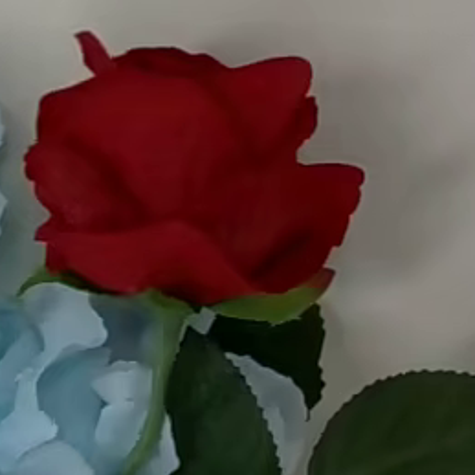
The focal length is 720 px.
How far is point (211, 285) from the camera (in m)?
0.167
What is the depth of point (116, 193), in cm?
16.0
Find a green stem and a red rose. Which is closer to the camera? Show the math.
Green stem: at (171, 323), depth ≈ 18.6 cm
Red rose: at (193, 176), depth ≈ 16.0 cm
Comparison: 16.0 < 18.6
Answer: red rose
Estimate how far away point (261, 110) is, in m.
0.163
